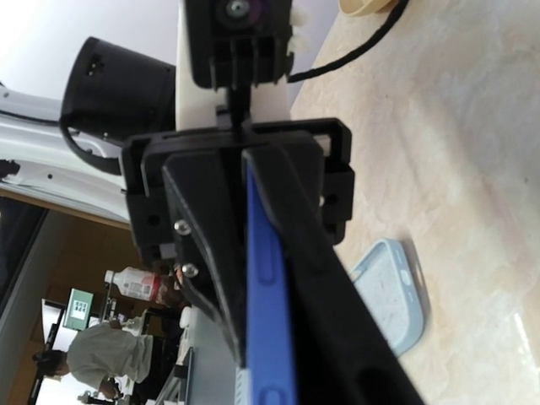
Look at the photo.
**Question:** Tell me which of the light-blue phone case located at column 390, row 291 and point column 143, row 37 sits nearer to the lens.
**Answer:** the light-blue phone case located at column 390, row 291

**Question:** farther from camera: point column 36, row 61 than point column 97, row 305?
**Answer:** nope

**Question:** How far does the camera sit from point column 439, row 245?
**Answer:** 23.9 cm

**Question:** Can you tell how far point column 273, row 182 is from the camera?
**Answer:** 10.9 cm

**Question:** Using depth, how far is point column 273, row 182 from the light-blue phone case located at column 390, row 291?
**Answer:** 18.9 cm

**Question:** What's nearer the camera in this picture, point column 301, row 85 or point column 413, row 354?
**Answer:** point column 413, row 354

**Question:** Please determine how far apart point column 413, row 354 and point column 143, row 37 are.
**Answer:** 58.8 cm

